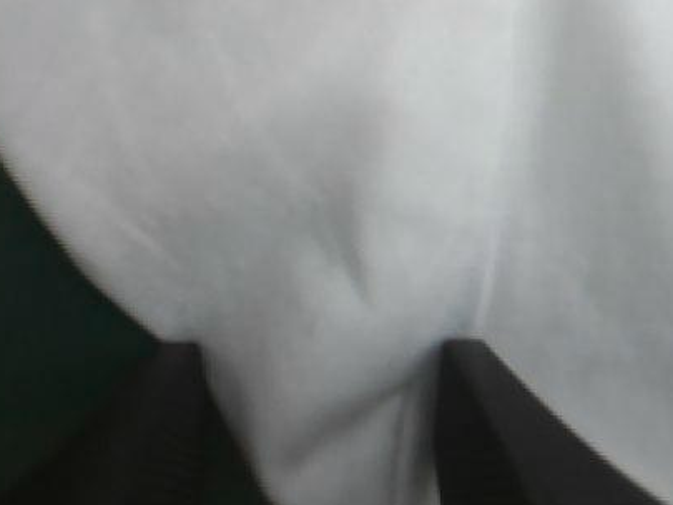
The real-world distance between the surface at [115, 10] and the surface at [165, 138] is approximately 0.017m.
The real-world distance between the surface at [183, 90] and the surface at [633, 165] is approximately 0.063m.
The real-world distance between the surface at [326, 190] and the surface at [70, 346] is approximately 0.043m.
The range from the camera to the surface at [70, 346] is 0.117m.
